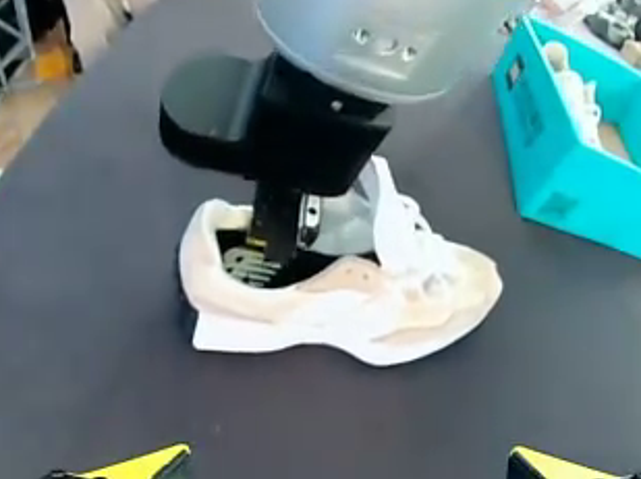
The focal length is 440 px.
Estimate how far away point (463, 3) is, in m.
0.115
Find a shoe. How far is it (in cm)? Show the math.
Pixel: (388, 305)
Edges: (193, 312), (452, 244)
Apparent size = √((452 - 193)² + (312 - 244)²) = 268 px
Real size ≈ 22.0 cm
Distance from the camera = focal length × real size / apparent size = 440 × 22.0 / 268 = 36.1 cm
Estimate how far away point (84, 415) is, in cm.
30.5
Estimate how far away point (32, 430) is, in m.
0.285
